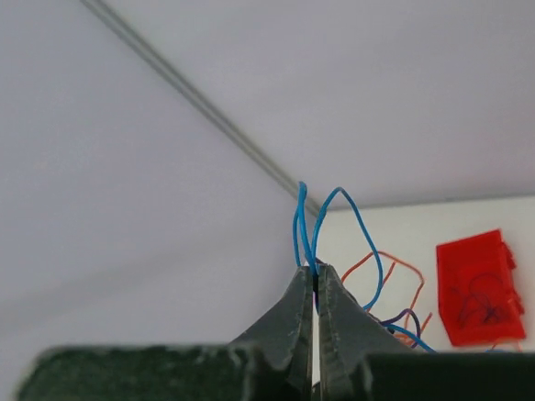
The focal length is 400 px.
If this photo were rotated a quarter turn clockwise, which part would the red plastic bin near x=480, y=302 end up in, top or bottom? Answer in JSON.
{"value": "bottom"}
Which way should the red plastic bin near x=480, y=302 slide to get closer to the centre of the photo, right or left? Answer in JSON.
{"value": "left"}
